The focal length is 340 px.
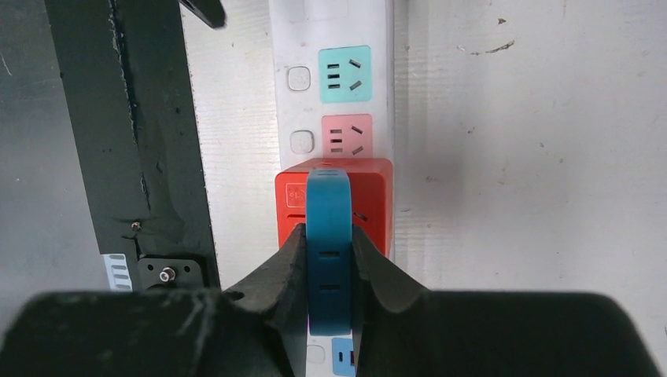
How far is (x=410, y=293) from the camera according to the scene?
0.076 metres

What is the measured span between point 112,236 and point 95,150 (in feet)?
0.270

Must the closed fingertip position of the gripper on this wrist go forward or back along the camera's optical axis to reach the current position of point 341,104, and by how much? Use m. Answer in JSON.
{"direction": "forward", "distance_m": 0.068}

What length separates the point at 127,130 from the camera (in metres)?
0.294

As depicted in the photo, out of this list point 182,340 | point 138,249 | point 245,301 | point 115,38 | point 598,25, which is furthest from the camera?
point 138,249

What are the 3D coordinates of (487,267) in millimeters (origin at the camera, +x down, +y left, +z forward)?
(57, -115, 253)

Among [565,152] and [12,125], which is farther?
[12,125]

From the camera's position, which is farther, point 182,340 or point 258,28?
point 258,28

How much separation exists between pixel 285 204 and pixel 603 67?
213 millimetres

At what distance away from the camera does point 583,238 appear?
234mm

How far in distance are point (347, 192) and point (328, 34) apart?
0.127 meters

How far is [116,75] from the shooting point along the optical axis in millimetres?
284

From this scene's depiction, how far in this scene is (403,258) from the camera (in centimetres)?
26.5

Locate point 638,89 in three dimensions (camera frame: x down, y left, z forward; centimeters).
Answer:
(-6.3, -18.8, 20.8)

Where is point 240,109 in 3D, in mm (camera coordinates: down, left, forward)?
(-64, 74, 266)

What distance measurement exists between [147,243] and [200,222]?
63mm

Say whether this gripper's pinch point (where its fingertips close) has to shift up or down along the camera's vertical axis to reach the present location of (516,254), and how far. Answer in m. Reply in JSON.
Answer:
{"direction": "down", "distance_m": 0.028}

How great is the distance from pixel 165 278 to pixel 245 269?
0.089 m

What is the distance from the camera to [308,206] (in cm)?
12.5

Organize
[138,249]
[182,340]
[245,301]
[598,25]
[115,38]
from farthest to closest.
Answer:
[138,249]
[115,38]
[598,25]
[245,301]
[182,340]

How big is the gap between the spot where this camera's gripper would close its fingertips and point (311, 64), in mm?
120

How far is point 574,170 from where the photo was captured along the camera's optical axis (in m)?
0.226

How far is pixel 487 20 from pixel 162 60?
0.802ft

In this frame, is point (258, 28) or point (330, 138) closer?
point (330, 138)

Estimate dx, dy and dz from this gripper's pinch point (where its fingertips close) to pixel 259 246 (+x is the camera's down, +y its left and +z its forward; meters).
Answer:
(0.029, 0.063, 0.141)

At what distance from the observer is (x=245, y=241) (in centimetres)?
29.3

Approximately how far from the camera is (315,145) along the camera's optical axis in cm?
22.8
